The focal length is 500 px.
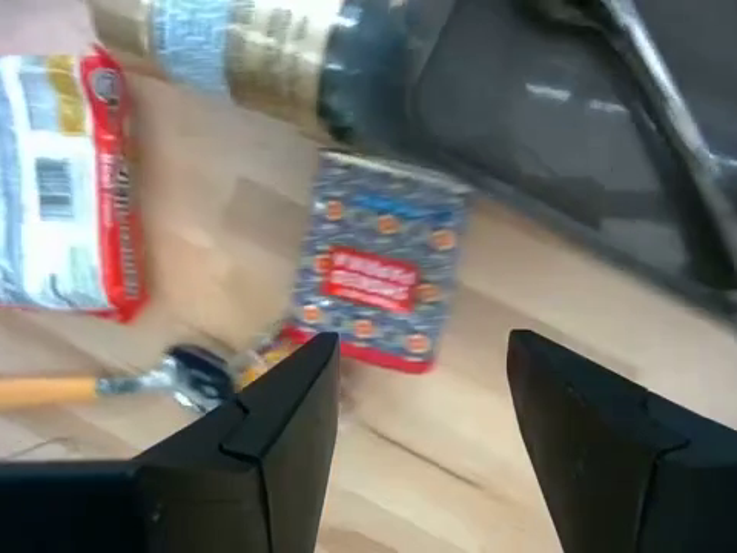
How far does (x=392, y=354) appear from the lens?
20.8 cm

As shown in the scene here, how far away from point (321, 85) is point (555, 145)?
0.107 metres

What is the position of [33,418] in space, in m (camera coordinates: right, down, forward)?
(-0.207, 0.088, 0.316)

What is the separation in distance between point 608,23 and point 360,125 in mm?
109

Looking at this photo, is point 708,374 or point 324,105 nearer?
point 324,105

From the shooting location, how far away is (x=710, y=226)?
0.210m

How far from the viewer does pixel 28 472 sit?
0.037 meters

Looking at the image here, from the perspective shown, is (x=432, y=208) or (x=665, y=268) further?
(x=665, y=268)

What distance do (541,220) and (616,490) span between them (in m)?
0.177

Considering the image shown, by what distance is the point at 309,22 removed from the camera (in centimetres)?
17.2

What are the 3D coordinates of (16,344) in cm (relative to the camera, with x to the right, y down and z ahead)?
(-21.0, 4.1, 30.5)

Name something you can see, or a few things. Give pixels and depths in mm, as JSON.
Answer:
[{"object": "red-and-blue box", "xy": [376, 263], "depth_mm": 199}, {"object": "dark basket", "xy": [636, 106], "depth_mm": 207}]

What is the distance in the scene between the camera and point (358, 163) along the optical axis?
190 millimetres

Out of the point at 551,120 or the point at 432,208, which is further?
the point at 551,120

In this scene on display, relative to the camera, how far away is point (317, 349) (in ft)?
0.312

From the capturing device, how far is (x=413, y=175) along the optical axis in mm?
187

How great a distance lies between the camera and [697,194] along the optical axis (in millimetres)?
209

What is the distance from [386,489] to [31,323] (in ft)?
0.745
